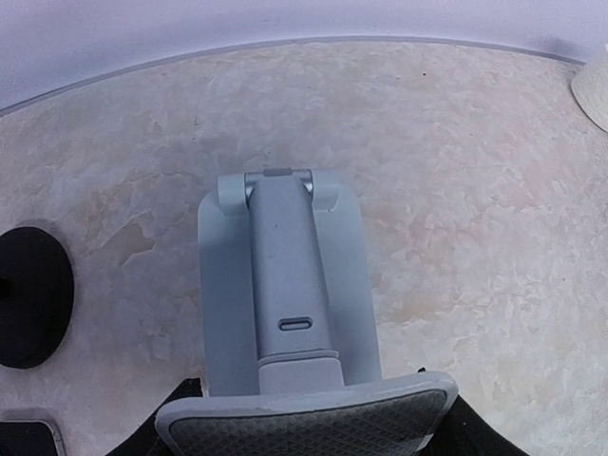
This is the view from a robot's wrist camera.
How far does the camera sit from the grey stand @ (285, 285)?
0.090 m.
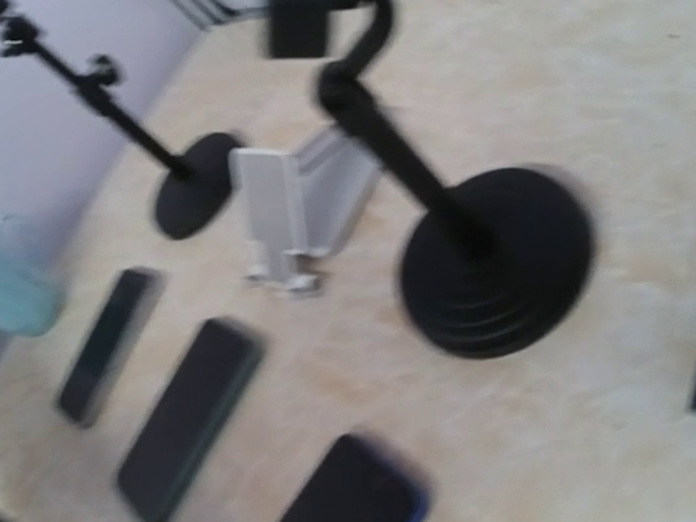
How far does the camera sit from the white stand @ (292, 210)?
0.421 m.
